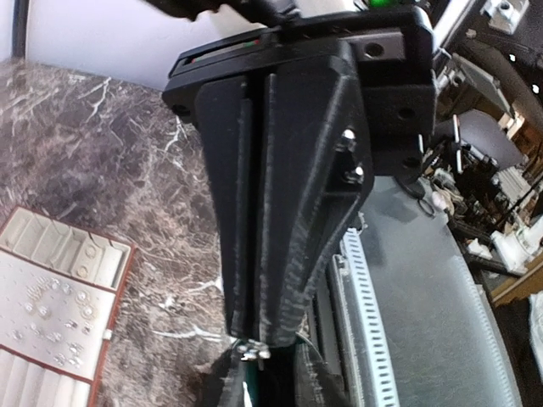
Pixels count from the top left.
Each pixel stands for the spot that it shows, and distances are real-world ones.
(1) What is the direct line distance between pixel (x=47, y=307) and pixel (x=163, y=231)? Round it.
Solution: 7 in
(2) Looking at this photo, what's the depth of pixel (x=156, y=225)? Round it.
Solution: 14 in
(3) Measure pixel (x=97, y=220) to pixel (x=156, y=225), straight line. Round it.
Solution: 3 in
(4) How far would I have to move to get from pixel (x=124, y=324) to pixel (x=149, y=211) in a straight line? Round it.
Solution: 6 in
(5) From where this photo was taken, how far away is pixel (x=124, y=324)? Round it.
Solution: 10 in
